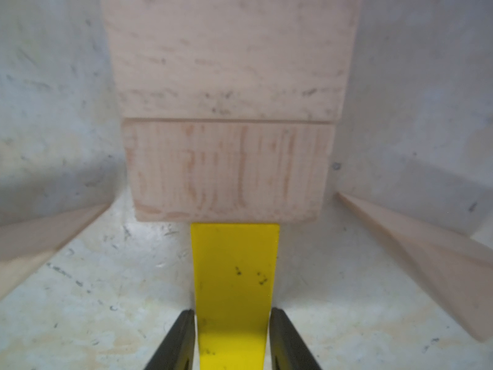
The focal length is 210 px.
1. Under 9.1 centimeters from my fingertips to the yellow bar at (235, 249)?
Yes.
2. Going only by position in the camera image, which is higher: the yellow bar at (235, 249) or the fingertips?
The yellow bar at (235, 249).
